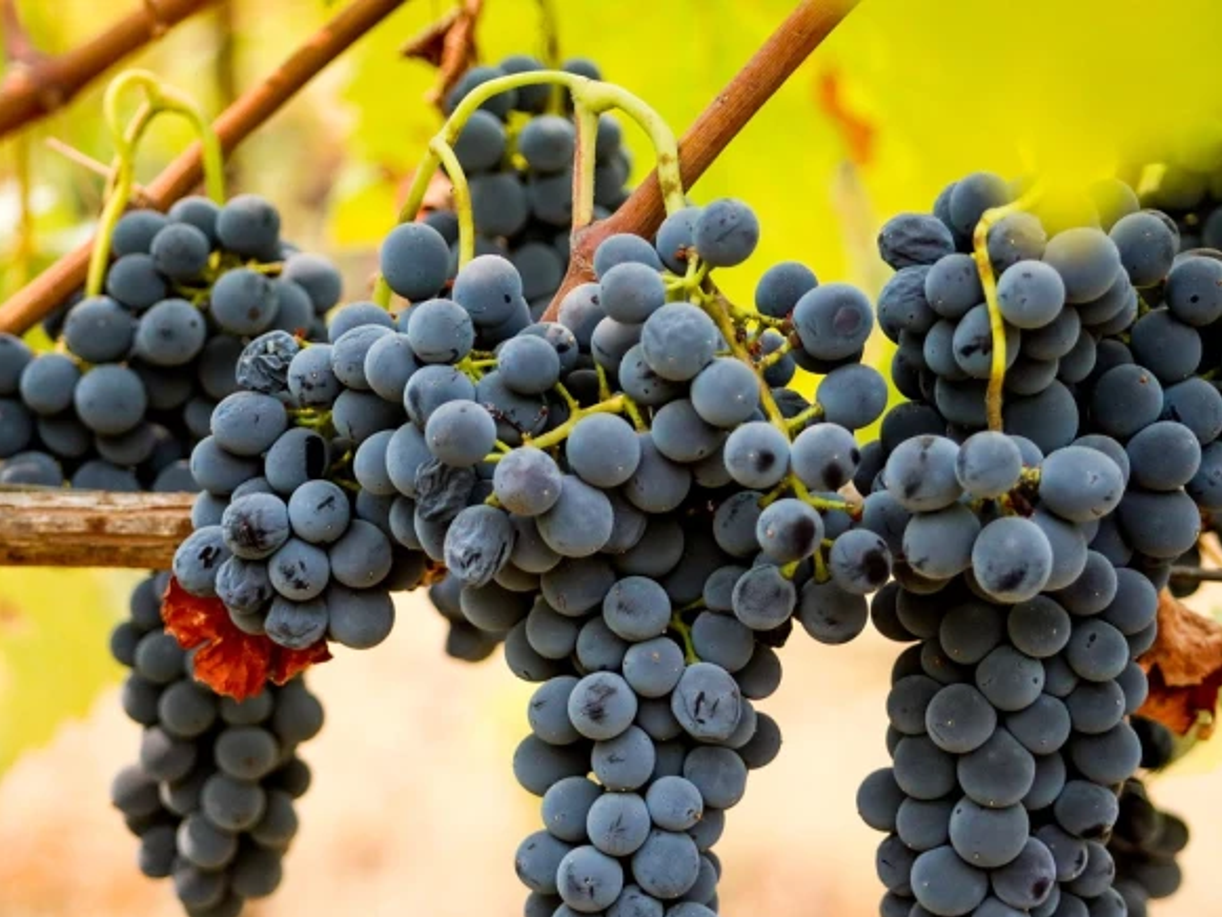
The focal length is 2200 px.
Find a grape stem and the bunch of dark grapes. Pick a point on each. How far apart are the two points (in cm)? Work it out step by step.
Grape stem: at (583, 156), depth ~ 47.0 cm
Bunch of dark grapes: at (585, 579), depth ~ 43.7 cm
Gap across the image ~ 9.0 cm
Depth gap = 47.0 - 43.7 = 3.3 cm
Straight-line distance = sqrt(gap across the image**2 + depth gap**2) = sqrt(9.0**2 + 3.3**2) = 9.6 cm
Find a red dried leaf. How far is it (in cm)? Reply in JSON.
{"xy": [232, 646], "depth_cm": 48.9}
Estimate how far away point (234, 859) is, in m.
0.578
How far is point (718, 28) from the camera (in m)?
0.709
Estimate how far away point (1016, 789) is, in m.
0.436
